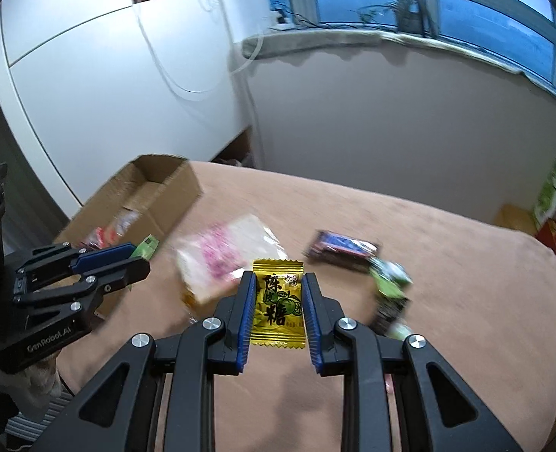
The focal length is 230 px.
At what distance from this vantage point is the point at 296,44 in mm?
510

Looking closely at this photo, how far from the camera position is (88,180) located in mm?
355

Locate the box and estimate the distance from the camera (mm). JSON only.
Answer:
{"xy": [167, 193], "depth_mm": 287}

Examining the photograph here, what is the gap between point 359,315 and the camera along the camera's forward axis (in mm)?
200

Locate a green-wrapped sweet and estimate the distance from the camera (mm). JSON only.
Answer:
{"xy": [390, 274], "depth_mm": 198}

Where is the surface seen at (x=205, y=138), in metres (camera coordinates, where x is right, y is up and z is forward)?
(-0.214, 0.256, 0.633)

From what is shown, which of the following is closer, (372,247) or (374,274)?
(374,274)

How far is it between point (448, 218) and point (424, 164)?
46.0cm

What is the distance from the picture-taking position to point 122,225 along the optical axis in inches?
11.30

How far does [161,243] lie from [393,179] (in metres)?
0.70

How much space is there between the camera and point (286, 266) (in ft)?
0.41

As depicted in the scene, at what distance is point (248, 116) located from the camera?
77.2 cm

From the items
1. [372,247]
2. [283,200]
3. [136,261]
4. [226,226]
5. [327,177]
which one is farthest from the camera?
[327,177]

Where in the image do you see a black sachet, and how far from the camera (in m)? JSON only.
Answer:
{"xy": [390, 311], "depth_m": 0.181}

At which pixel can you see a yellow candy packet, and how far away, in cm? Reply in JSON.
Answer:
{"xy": [278, 303], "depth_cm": 11.4}

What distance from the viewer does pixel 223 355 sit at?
0.07m

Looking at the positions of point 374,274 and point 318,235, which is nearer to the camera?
point 374,274

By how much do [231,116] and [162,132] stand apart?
28.2 cm

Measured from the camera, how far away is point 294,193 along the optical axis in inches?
12.59

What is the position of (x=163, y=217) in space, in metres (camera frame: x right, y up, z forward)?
(-0.154, 0.012, 0.288)

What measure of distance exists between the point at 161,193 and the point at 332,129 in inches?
22.85
